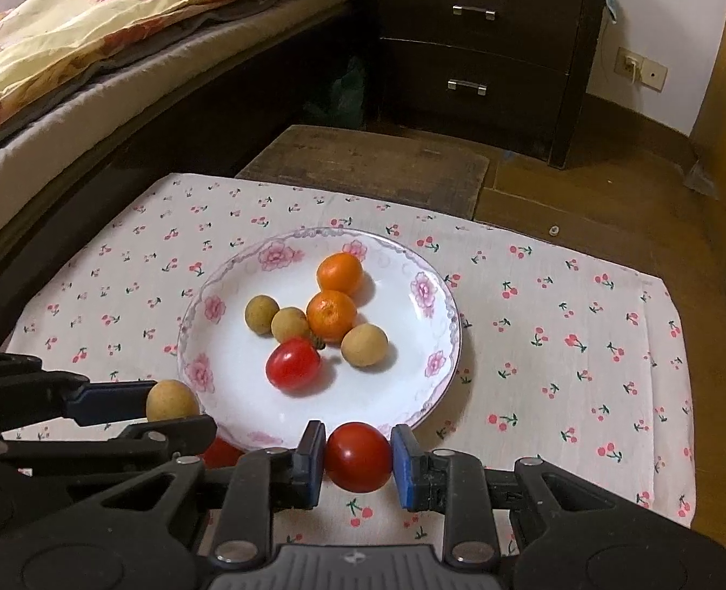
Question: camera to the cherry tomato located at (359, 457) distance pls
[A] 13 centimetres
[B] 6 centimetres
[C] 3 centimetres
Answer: A

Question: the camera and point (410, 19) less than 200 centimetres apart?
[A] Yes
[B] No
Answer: A

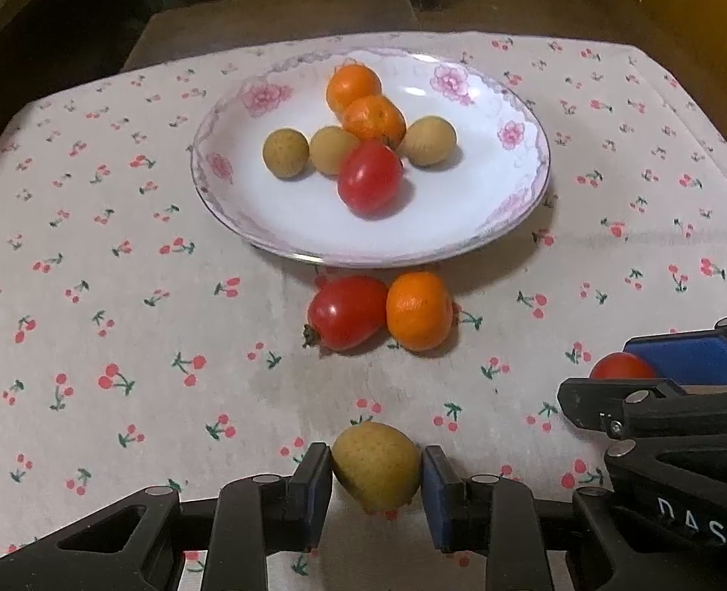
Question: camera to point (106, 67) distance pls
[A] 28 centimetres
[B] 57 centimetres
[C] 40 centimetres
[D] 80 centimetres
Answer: B

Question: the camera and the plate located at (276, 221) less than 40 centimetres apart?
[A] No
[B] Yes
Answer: B

